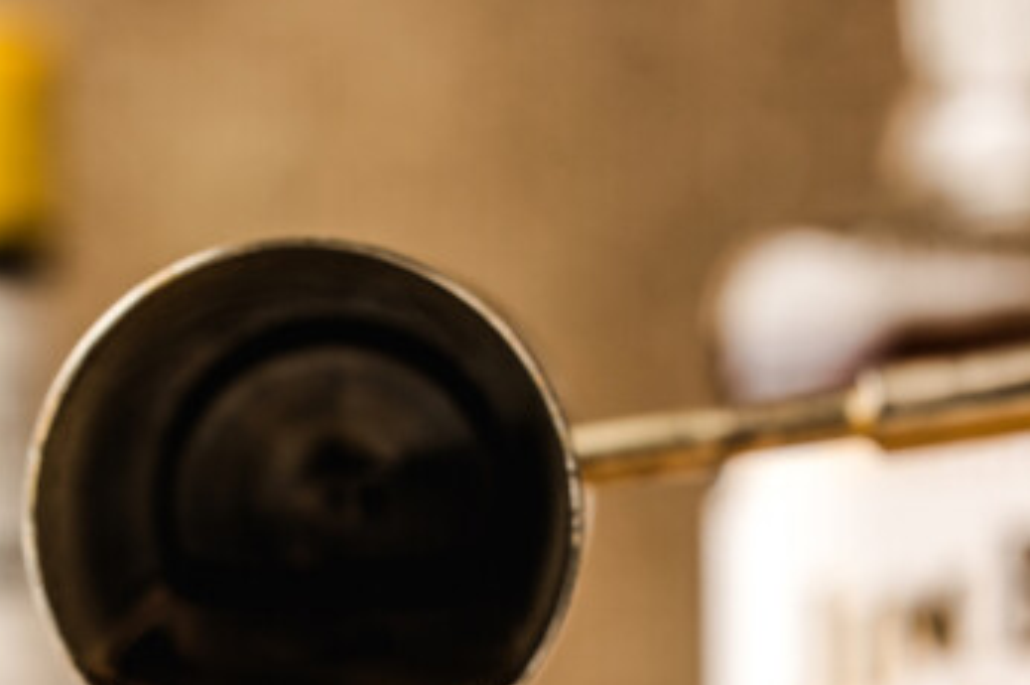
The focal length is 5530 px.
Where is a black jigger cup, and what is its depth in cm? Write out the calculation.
Location: (308, 510)
Endpoints: (40, 433), (570, 582)
Span in pixels = sqrt((570 - 40)^2 + (582 - 433)^2) = 551 px
Real span ≈ 4.1 cm
Distance = focal length * real span / span in pixels = 5530 * 4.1 / 551 = 41.1 cm
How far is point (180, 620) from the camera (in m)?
0.41
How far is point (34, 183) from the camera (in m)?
0.62
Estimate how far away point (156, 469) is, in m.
0.41
